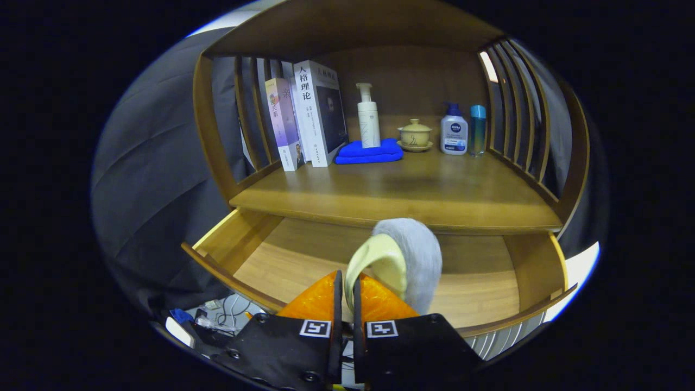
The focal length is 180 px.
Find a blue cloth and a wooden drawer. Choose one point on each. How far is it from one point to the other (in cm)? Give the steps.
Blue cloth: at (351, 151), depth ≈ 34.4 cm
Wooden drawer: at (269, 253), depth ≈ 29.5 cm
Difference in the image plane ≈ 27.4 cm
Depth difference = 34.4 - 29.5 = 4.9 cm
Distance = √(difference in the image plane² + depth difference²) = √(27.4² + 4.9²) = 27.8 cm
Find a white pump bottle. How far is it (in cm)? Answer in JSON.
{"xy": [367, 114], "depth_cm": 33.8}
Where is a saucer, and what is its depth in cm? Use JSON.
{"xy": [411, 148], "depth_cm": 36.6}
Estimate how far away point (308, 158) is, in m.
0.375
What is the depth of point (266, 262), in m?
0.274
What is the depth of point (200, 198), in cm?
61.1
